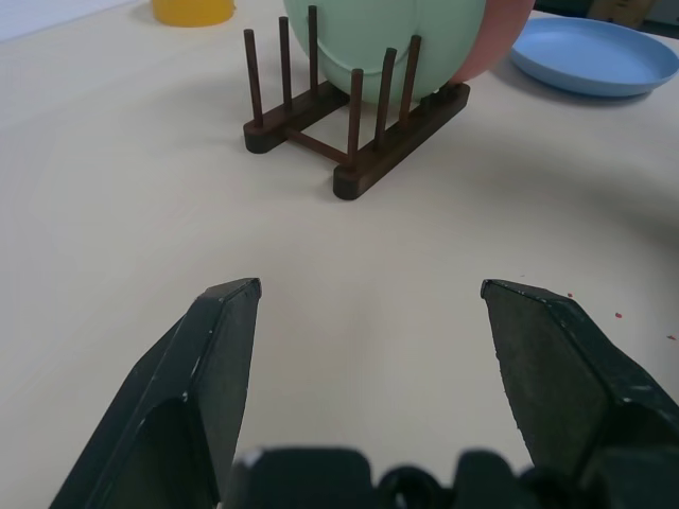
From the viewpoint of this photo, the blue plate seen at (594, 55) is 49 cm away.
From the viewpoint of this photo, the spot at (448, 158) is 35 cm away.
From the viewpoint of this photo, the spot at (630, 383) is 6 cm away.
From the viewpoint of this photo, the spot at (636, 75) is 46 cm away.
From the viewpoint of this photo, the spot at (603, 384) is 6 cm away.
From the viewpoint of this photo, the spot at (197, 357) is 7 cm away.
